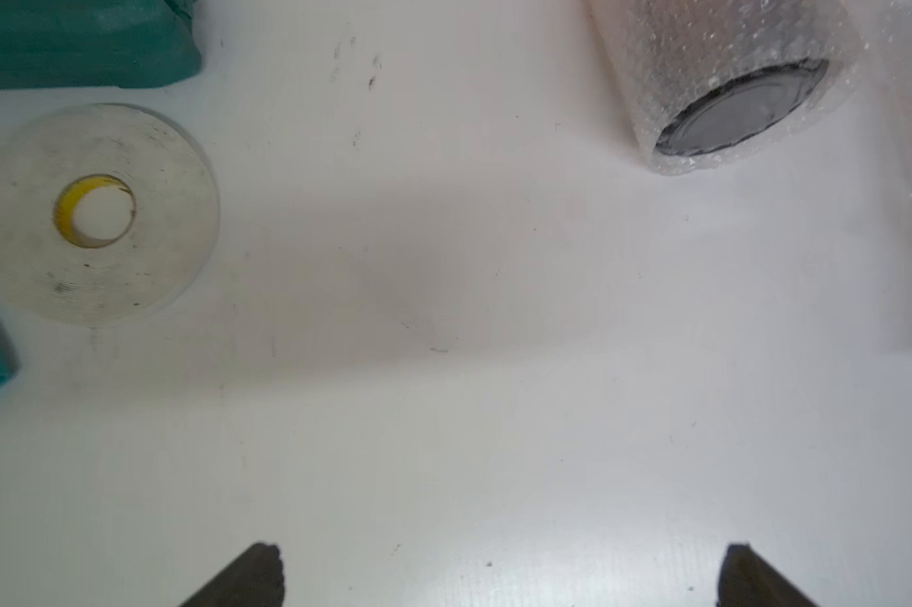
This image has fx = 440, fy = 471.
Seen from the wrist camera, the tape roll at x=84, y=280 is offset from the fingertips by 23 centimetres to the left.
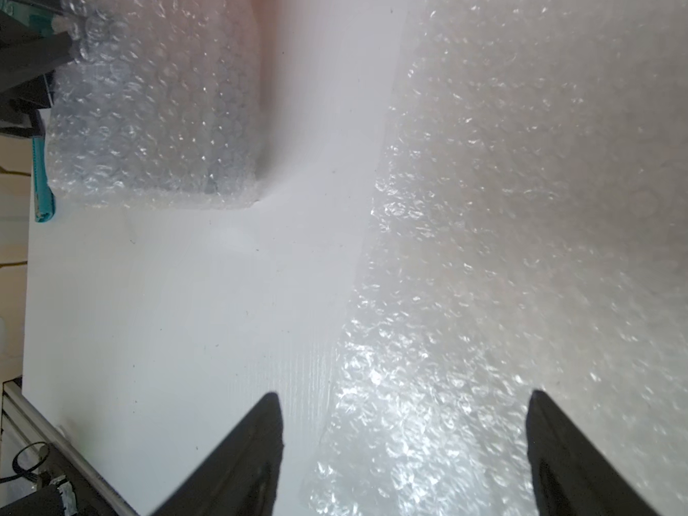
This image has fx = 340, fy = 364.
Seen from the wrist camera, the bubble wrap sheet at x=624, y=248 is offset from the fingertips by 10 centimetres to the right.
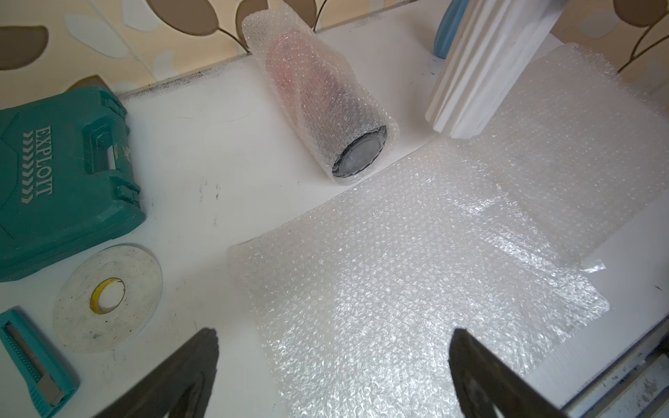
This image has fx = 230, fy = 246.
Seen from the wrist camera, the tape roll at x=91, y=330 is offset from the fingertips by 29 centimetres to the left.
